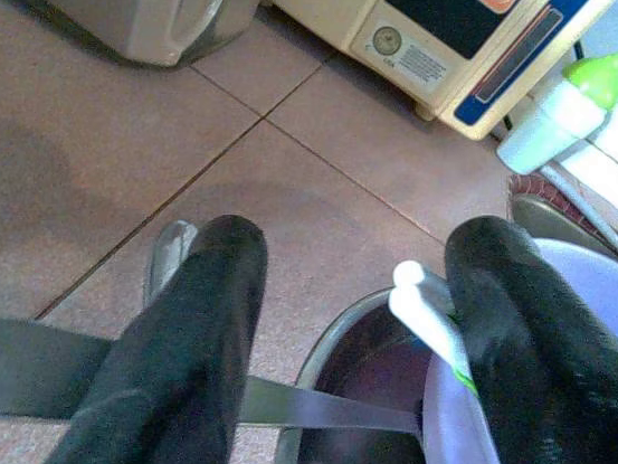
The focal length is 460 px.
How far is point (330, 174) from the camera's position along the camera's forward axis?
0.820 feet

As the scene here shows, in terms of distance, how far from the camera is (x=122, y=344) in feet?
0.224

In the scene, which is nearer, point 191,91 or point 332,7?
point 191,91

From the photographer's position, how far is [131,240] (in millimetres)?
167

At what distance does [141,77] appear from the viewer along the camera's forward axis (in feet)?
0.736

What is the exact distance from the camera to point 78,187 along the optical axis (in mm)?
170

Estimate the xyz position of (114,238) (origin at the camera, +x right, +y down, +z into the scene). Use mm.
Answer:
(-70, 3, 164)

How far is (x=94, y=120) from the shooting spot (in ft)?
0.635

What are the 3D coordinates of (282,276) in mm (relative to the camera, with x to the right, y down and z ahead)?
(-11, 19, 189)

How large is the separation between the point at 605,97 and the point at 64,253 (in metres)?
0.374

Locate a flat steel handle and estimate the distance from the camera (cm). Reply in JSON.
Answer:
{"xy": [31, 371], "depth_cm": 6.6}

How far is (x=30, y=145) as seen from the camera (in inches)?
6.75

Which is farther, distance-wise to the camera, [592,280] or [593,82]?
[593,82]

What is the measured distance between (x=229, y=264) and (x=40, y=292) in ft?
0.296

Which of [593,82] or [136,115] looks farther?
[593,82]

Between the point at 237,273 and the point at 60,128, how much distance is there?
14.1 cm

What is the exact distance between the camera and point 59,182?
167mm

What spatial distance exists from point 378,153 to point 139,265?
0.177 meters
